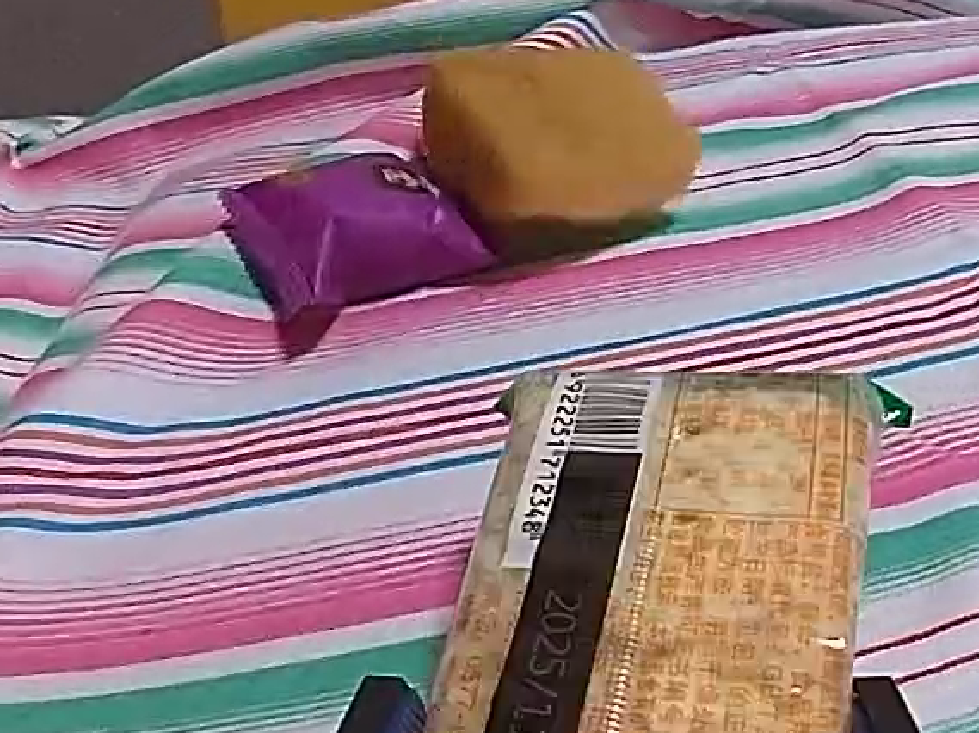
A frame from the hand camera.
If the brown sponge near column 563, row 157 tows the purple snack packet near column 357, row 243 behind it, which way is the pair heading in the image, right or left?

Right.

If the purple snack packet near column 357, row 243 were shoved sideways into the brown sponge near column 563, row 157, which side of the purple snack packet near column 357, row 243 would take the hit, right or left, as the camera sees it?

Right.

